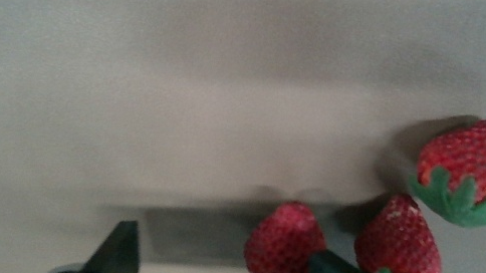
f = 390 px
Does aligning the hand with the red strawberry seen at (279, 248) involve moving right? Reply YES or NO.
YES

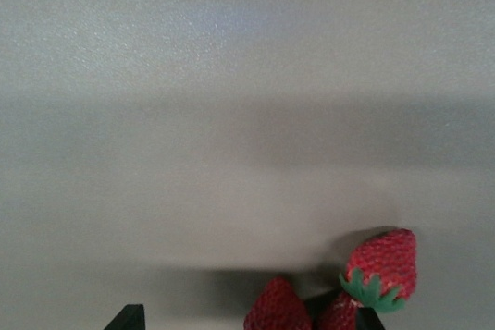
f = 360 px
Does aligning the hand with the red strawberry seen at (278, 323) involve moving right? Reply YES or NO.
YES

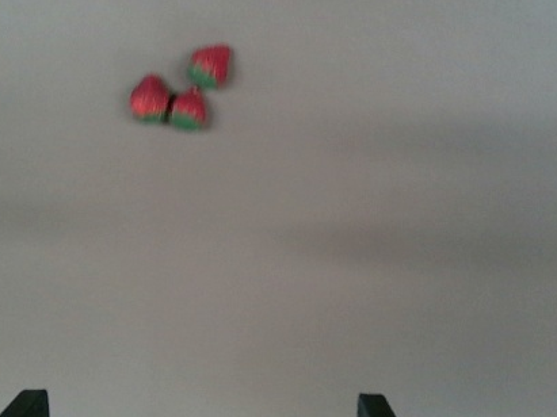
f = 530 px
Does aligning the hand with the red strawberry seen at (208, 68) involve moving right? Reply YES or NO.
NO

